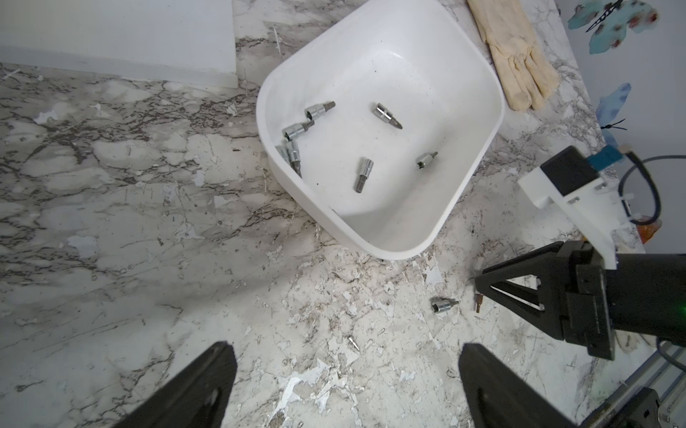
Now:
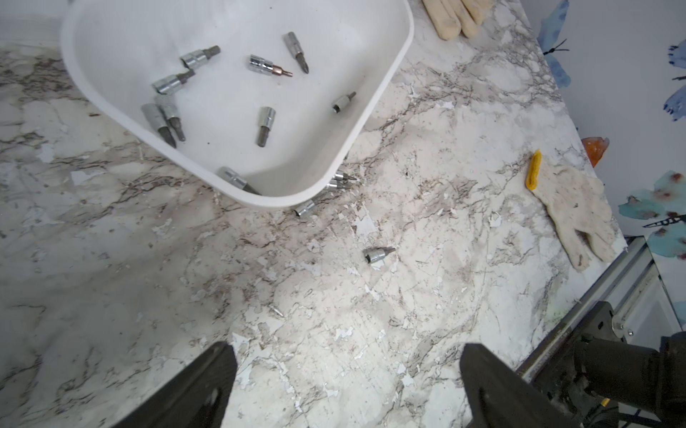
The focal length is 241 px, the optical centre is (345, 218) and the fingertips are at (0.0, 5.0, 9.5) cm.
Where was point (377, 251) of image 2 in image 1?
[443, 302]
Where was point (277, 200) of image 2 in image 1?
[392, 255]
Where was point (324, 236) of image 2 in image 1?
[399, 280]
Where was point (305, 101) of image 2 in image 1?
[395, 155]
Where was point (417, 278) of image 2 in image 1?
[475, 333]
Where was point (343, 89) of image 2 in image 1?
[426, 147]
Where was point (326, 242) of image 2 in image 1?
[400, 286]
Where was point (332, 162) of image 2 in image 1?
[434, 225]
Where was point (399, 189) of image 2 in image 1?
[465, 245]
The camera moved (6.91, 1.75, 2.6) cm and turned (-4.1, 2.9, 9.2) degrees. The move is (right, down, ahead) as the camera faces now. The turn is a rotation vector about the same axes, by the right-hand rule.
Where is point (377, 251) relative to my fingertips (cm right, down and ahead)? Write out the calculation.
Match in image 1: (443, 302)
Lens distortion: small
With the camera's turn undone = (443, 302) rotated by (4.1, -2.9, -9.2) degrees = (438, 267)
Disparity in x = 438 - 377 = 61 px
Pixels from centre = 438 - 345 = 93 px
Depth = (focal length * move right - pixels from centre * move ahead) / disparity = (241 * 6.91 - 93 * 2.6) / 61 = (1665.31 - 241.8) / 61 = 1423.51 / 61 = 23.3 cm
Right of the camera = (x - centre x) * depth / focal length = (377 - 345) * 23.3 / 241 = 3.1 cm
Down from the camera = (y - centre y) * depth / focal length = (251 - 218) * 23.3 / 241 = 3.2 cm
From the fingertips = (right, down, depth) - fingertips = (3.1, 3.2, 23.3) - (0.0, 5.0, 9.5) = (3.1, -1.8, 13.8) cm
Is that point where the fingertips would close? no
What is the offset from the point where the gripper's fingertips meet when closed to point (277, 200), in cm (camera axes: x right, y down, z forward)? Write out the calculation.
Match in image 1: (392, 255)
Lens distortion: small
With the camera's turn undone = (392, 255) rotated by (4.1, -2.9, -9.2) degrees = (383, 230)
Disparity in x = 383 - 277 = 106 px
Pixels from centre = 383 - 345 = 38 px
Depth = (focal length * move right - pixels from centre * move ahead) / disparity = (241 * 6.91 - 38 * 2.6) / 106 = (1665.31 - 98.8) / 106 = 1566.51 / 106 = 14.8 cm
Right of the camera = (x - centre x) * depth / focal length = (277 - 345) * 14.8 / 241 = -4.2 cm
Down from the camera = (y - centre y) * depth / focal length = (200 - 218) * 14.8 / 241 = -1.1 cm
From the fingertips = (right, down, depth) - fingertips = (-4.2, -1.1, 14.8) - (0.0, 5.0, 9.5) = (-4.2, -6.1, 5.3) cm
Is that point where the fingertips would close? no
